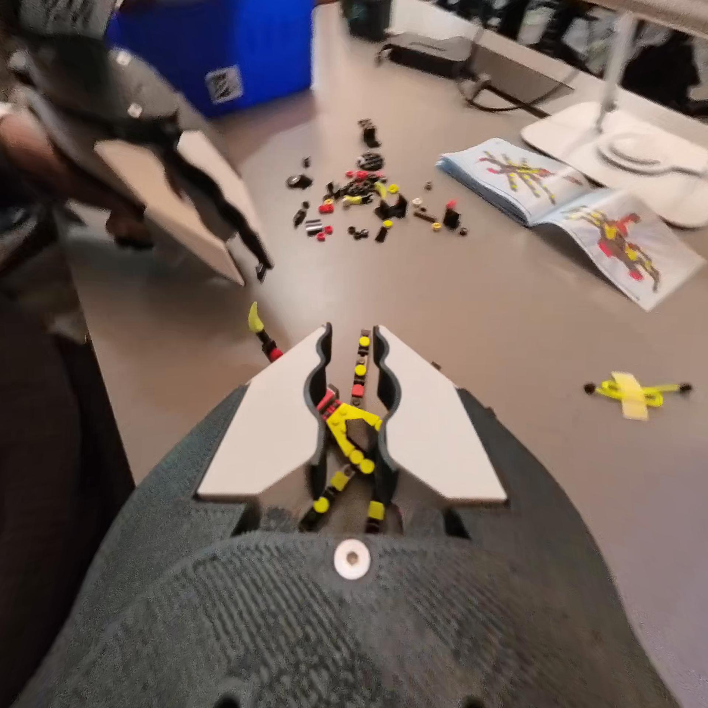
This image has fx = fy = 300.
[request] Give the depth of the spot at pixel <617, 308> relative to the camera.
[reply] 0.253 m
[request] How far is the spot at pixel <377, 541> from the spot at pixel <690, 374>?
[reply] 0.303 m
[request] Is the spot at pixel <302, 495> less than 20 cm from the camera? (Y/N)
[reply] Y
